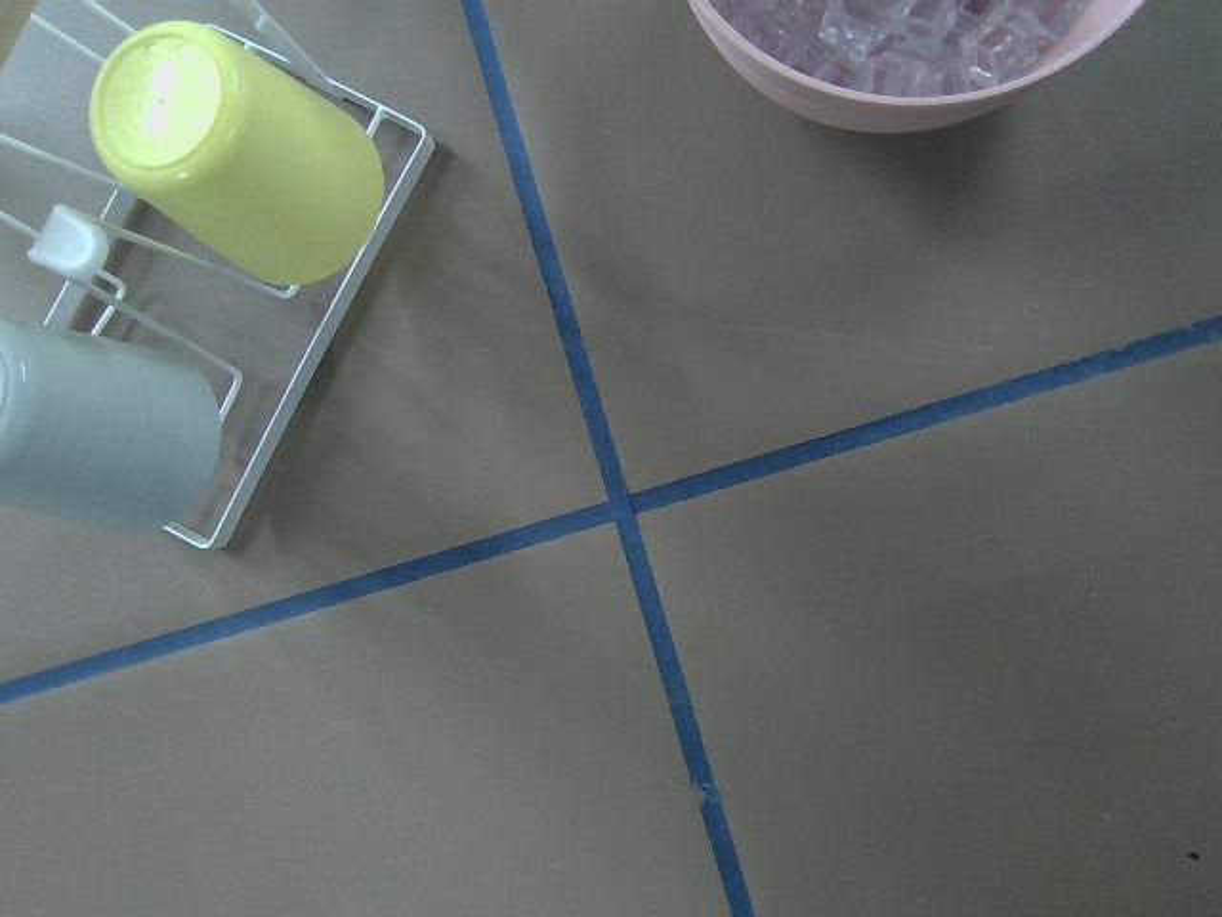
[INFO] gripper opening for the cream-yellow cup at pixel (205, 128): 6 cm
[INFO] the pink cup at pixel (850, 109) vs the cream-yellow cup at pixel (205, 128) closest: the cream-yellow cup
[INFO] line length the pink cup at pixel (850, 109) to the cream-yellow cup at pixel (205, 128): 23 cm
